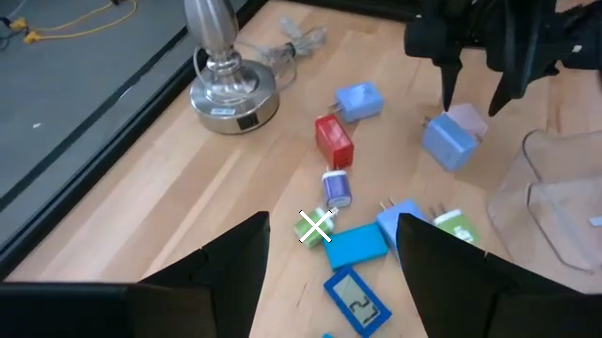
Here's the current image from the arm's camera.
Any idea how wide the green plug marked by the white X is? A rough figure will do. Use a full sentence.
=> The green plug marked by the white X is roughly 29 mm across.
